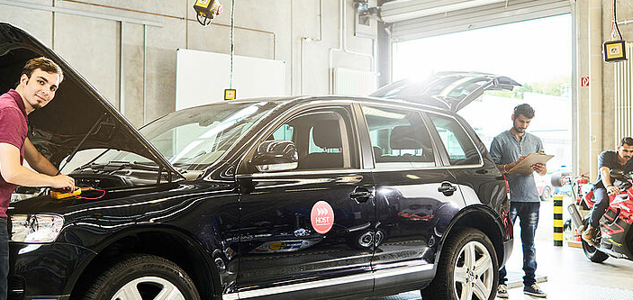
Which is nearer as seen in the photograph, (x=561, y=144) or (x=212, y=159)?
(x=212, y=159)

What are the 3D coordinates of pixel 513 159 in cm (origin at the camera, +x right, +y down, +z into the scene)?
(165, 8, 618)

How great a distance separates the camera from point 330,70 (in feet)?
38.3

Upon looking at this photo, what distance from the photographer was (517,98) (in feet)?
39.1

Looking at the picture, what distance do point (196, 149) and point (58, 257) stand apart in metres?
1.08

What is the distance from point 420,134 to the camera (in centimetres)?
471

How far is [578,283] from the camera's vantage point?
272 inches

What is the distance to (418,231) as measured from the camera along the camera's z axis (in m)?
4.37

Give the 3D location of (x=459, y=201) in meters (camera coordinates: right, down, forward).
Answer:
(0.92, 0.34, 4.69)

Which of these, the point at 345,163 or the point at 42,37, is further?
the point at 42,37

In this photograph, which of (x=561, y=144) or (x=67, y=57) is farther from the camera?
(x=561, y=144)

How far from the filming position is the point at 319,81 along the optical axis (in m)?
11.5

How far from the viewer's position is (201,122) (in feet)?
13.2

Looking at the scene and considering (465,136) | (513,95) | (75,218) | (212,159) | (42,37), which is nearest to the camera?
(75,218)

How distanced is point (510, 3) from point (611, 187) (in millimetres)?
4456

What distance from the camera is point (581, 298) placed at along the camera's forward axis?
19.9ft

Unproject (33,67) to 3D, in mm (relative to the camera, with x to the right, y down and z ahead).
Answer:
(-1138, -336, 2773)

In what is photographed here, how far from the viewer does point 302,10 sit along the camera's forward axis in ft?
36.9

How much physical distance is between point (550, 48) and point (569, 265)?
13.8 feet

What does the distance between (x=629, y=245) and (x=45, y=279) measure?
6.51m

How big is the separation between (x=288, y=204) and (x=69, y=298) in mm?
1206

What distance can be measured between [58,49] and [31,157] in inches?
229

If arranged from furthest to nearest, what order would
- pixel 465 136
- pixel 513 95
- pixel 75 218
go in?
pixel 513 95, pixel 465 136, pixel 75 218
